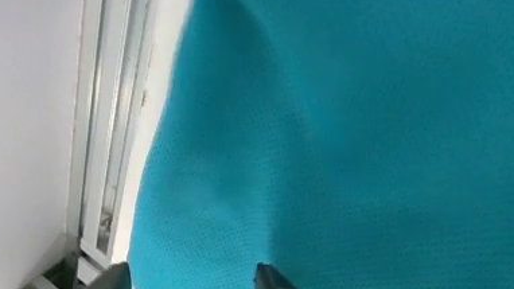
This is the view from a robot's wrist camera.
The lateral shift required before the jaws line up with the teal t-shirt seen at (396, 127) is 2 inches to the right.
